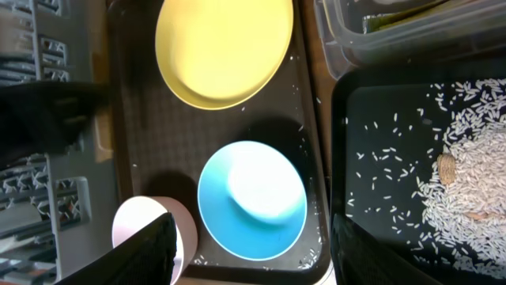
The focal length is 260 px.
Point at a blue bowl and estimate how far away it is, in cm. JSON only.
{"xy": [251, 200], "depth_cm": 30.1}
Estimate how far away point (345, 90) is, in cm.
25.7
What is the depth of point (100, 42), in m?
0.387
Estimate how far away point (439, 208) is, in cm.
22.9
